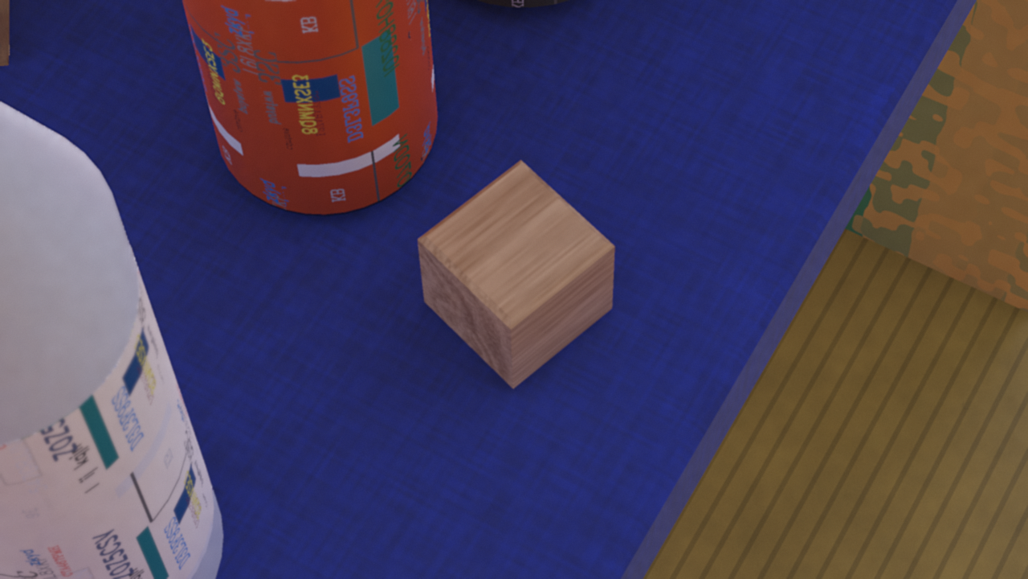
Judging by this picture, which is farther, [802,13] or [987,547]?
[987,547]

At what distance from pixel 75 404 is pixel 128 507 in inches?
1.75

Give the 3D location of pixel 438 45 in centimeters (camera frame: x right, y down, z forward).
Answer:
(-1.9, -6.0, 52.6)

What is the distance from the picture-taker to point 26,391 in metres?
0.344

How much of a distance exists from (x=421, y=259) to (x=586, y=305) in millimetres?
38

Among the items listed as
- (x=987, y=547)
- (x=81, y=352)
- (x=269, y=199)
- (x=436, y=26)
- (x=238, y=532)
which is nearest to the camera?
(x=81, y=352)

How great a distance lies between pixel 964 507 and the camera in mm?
1361

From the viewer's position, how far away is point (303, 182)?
19.09 inches

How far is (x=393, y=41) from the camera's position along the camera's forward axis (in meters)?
0.453

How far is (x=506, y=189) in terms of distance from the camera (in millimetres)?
468

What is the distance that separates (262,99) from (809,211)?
0.436 feet

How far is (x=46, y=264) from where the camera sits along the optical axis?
0.336 meters

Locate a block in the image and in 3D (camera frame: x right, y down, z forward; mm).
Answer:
(516, 273), at (1, -4, 458)

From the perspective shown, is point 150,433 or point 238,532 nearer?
point 150,433

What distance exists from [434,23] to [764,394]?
90.5cm

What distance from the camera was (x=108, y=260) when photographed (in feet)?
1.145

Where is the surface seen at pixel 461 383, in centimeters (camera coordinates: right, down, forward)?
(-1.2, 2.1, 47.9)

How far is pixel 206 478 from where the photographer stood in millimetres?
443
